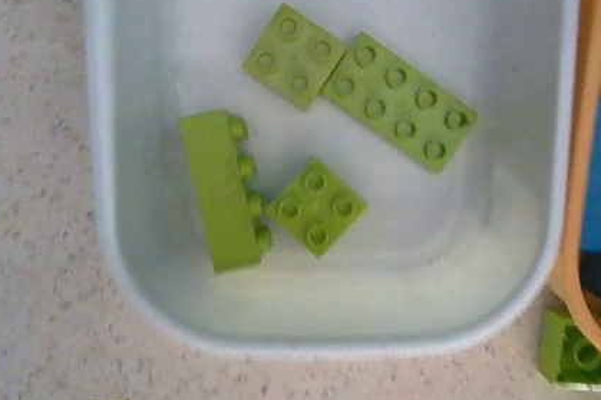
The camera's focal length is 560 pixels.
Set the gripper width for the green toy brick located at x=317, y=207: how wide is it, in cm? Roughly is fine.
3 cm
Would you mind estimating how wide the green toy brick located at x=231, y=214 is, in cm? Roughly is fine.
2 cm
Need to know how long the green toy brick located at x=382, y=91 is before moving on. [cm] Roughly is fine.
6 cm
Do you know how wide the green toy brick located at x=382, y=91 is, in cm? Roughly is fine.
3 cm
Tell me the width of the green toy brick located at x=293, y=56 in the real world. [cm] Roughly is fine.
3 cm
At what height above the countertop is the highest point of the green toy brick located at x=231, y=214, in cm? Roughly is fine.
4 cm
